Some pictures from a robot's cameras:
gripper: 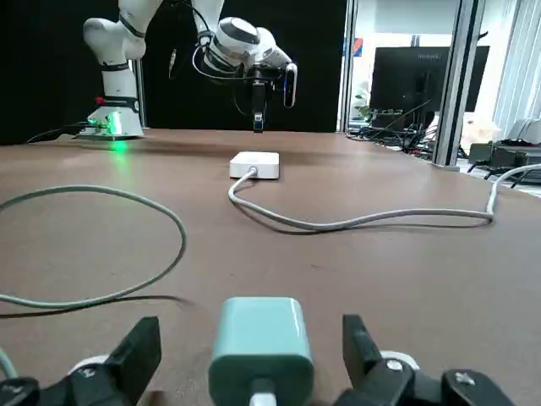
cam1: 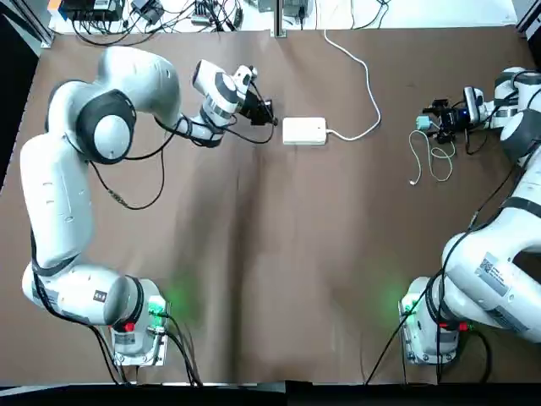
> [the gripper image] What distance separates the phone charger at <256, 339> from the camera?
5.4 inches
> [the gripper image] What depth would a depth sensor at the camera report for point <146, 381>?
4.9 inches
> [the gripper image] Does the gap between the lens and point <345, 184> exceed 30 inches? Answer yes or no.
no
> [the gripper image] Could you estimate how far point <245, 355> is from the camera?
5.1 inches
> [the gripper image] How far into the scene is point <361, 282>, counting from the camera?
9.3 inches
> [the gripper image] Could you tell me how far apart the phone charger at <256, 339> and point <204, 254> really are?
5.8 inches
